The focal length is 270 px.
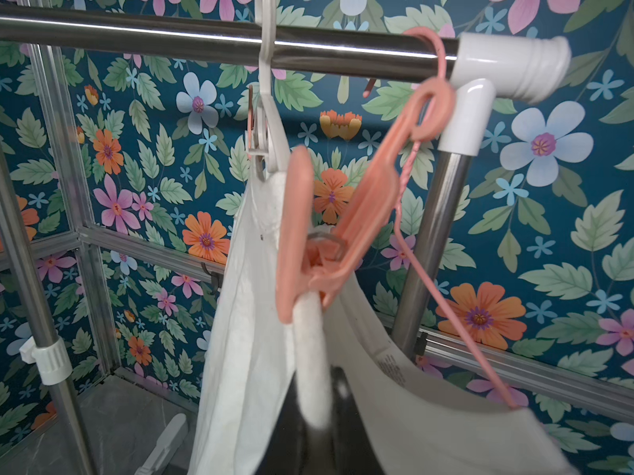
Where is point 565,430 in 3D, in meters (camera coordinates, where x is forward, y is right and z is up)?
(0.426, 0.382, -0.279)

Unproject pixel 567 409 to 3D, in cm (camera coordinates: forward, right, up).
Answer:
(41.2, 37.3, -24.0)

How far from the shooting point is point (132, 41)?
0.518 feet

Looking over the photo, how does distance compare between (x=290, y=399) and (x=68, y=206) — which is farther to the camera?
(x=68, y=206)

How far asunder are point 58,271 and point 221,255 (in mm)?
429

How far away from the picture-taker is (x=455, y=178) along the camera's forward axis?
0.154 metres

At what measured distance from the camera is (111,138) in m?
0.528

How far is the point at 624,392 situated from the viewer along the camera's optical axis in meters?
0.371

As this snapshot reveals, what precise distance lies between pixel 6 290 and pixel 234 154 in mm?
560

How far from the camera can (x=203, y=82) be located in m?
0.428

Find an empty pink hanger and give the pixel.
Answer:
(438, 295)

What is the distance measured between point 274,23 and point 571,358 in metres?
0.531

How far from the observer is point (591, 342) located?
0.374 meters

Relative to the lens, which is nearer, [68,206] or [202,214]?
[202,214]

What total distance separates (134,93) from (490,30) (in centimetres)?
56.1

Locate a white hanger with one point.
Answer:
[269, 124]

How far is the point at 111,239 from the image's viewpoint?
591mm

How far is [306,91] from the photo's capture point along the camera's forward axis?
384 millimetres

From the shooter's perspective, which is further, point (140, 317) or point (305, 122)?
point (140, 317)
